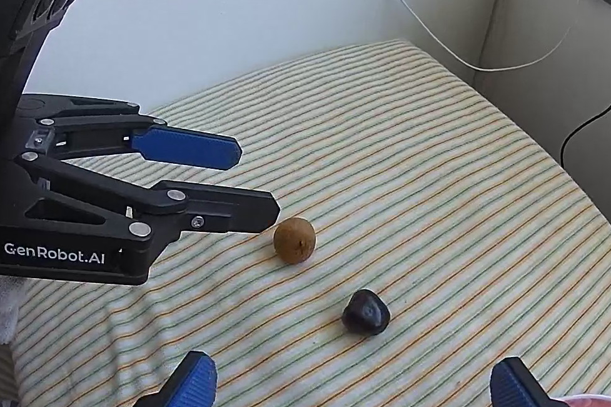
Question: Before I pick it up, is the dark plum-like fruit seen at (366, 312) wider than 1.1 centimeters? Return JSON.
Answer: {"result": true}

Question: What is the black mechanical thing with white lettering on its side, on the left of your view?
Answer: A robotic gripper.

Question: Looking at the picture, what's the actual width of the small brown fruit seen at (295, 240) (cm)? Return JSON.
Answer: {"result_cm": 2.5}

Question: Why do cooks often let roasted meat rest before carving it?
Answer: Resting helps the meat hold on to its juices when it is cut.

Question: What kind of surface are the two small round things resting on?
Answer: They are resting on a pale cloth with thin coloured stripes.

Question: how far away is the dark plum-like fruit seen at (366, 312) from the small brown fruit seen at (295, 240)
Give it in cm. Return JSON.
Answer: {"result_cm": 5.8}

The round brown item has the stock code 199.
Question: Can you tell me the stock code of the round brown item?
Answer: Its stock code is 199.

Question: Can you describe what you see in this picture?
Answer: A black gripper with a blue-padded finger reaches in from the left near a round brown item and a dark, shiny one, both lying on a striped cloth.

